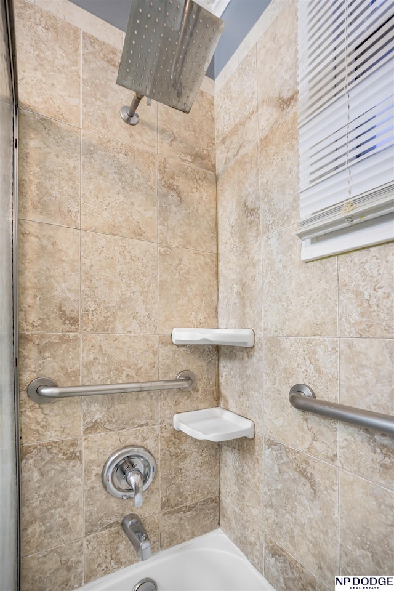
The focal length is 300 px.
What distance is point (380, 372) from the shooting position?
2.14 ft

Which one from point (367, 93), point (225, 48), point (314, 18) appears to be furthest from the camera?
point (225, 48)

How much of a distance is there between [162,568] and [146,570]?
6 centimetres

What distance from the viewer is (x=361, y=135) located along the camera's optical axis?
69cm

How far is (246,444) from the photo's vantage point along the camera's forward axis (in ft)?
3.41

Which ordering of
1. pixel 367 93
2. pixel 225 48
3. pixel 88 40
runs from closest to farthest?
pixel 367 93 < pixel 88 40 < pixel 225 48

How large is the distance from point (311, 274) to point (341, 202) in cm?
20

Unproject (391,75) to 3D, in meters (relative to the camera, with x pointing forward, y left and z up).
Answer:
(0.63, -0.41, 0.46)

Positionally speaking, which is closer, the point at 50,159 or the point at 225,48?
the point at 50,159

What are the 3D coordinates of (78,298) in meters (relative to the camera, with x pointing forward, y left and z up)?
(0.96, 0.38, -0.01)

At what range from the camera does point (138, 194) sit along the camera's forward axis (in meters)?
1.09

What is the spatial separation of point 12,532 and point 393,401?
0.92 metres

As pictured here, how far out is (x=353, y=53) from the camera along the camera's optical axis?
0.71 m

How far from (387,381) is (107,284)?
0.83 metres

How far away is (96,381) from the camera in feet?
3.20

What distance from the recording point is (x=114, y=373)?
1003 mm

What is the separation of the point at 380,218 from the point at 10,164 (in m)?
0.90

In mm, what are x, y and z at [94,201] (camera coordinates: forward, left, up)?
(1006, 345, 316)

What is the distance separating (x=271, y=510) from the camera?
920 millimetres

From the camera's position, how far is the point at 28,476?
861 mm

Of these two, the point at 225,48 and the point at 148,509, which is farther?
the point at 225,48

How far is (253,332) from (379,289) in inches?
17.2
